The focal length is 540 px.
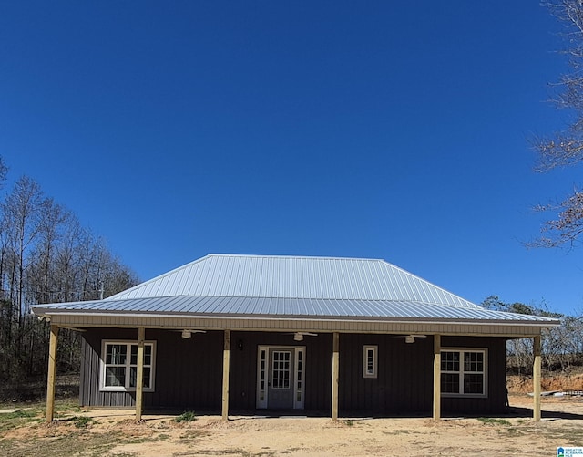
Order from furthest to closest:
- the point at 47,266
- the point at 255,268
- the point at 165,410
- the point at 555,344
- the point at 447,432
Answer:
the point at 47,266, the point at 555,344, the point at 255,268, the point at 165,410, the point at 447,432

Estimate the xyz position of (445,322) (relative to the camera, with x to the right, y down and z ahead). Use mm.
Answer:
(3954, 2402, 13844)

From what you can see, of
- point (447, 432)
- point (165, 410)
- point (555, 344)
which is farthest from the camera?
point (555, 344)

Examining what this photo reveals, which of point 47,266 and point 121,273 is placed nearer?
point 47,266

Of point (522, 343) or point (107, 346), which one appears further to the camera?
point (522, 343)

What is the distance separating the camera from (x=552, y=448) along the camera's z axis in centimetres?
1072

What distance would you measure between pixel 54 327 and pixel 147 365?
3351 millimetres

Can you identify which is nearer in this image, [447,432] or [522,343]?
[447,432]

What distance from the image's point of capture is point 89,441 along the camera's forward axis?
11.2m

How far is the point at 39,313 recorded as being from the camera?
43.6 ft

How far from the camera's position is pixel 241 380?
16.0 metres

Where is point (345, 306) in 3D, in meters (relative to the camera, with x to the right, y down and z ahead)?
(1.57, 2.24, 15.63)

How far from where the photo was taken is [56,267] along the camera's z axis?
110 ft

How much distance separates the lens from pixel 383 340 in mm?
16281

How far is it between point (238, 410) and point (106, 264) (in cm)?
2576

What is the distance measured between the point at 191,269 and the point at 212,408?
16.4ft

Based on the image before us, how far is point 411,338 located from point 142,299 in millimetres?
7828

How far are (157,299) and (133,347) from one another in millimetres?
1663

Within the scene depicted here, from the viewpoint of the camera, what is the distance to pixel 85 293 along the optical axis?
3503cm

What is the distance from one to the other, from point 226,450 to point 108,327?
4915 mm

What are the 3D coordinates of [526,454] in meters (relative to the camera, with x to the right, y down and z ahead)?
(4.38, 4.20, 10.05)

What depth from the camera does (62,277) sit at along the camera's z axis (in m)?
33.9

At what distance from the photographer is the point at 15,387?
22344 millimetres
